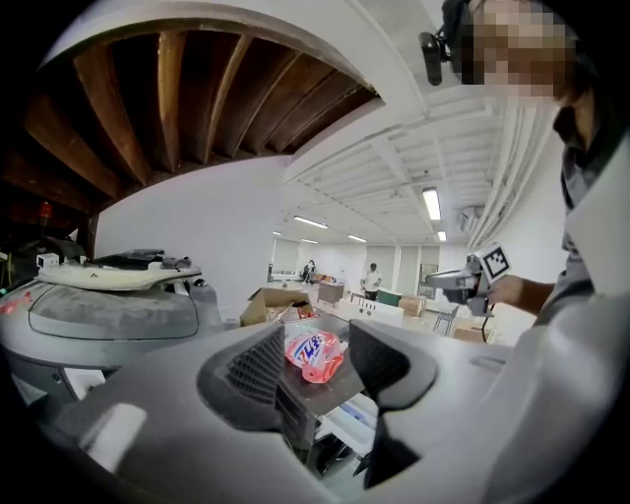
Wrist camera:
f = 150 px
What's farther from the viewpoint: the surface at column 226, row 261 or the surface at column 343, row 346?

the surface at column 226, row 261

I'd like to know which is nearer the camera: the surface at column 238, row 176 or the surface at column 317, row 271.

the surface at column 238, row 176

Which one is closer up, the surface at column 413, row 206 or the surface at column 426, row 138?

the surface at column 426, row 138

